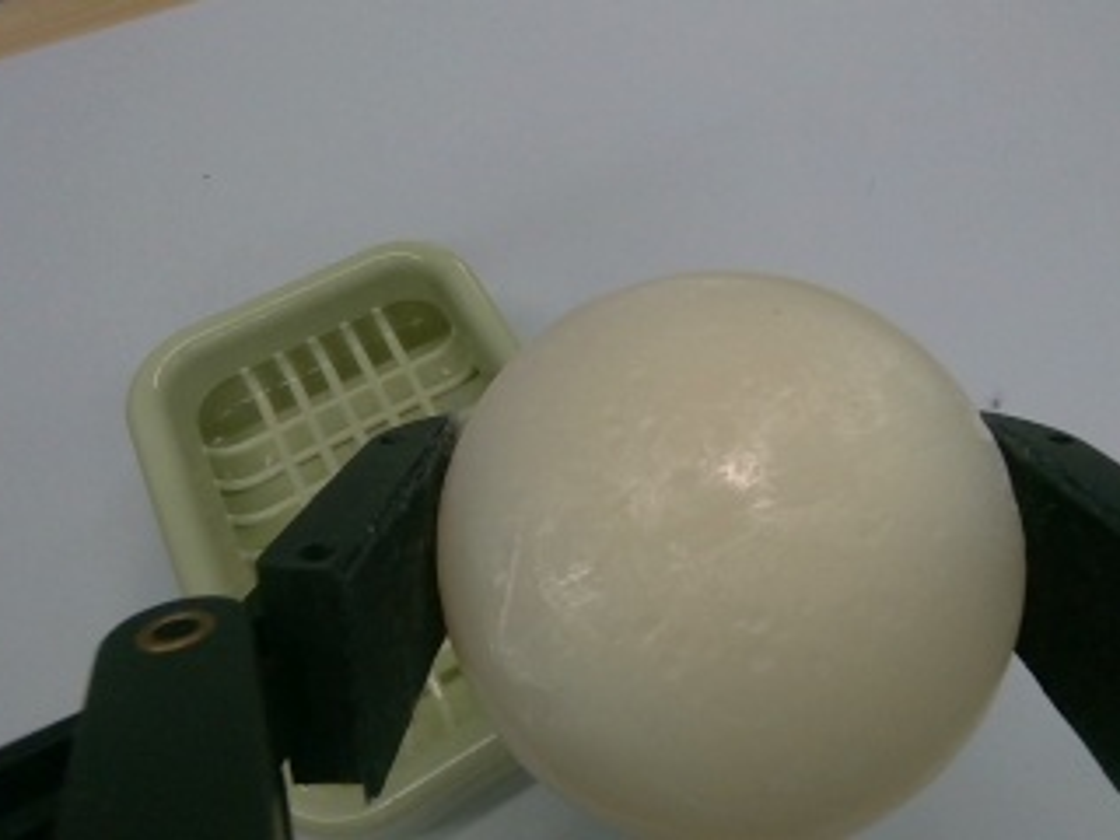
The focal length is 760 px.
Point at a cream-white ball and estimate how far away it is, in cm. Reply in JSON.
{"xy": [733, 547], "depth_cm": 7.1}
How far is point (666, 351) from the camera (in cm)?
7.9
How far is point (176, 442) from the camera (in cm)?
16.9
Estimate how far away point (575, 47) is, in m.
0.272
